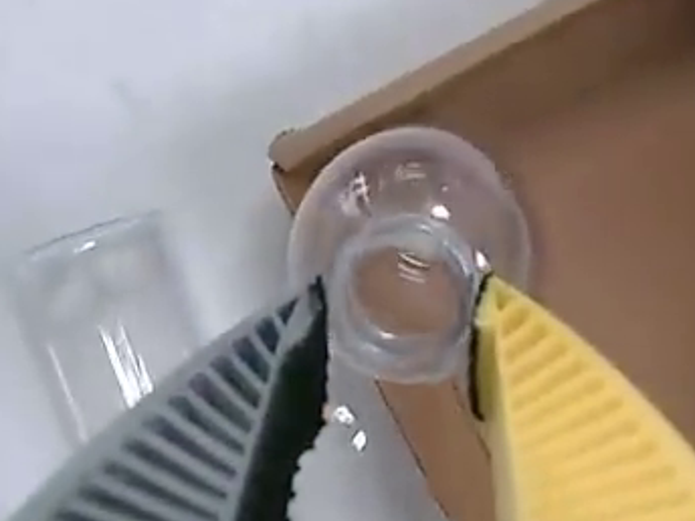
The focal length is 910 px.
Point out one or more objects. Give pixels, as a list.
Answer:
- clear bottle [411, 217]

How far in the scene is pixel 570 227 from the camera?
220 millimetres

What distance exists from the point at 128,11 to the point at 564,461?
0.17 m

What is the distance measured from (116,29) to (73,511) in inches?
6.36

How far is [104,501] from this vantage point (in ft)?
0.30

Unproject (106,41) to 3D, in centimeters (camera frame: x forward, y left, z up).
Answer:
(22.8, 6.0, 5.5)

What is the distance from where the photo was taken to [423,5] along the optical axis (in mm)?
216

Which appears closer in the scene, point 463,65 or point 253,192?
point 463,65

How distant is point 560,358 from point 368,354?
0.097 feet

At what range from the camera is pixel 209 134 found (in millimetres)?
229

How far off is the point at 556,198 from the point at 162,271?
0.332 ft

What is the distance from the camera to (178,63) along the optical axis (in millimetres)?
227

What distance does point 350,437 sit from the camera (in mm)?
239

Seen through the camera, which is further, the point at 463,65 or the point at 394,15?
the point at 394,15

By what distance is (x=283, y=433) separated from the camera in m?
0.11

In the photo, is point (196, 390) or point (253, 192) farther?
point (253, 192)

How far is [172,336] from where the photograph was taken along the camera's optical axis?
9.46 inches

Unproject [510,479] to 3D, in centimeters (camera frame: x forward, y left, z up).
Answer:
(9.9, -1.7, -2.3)
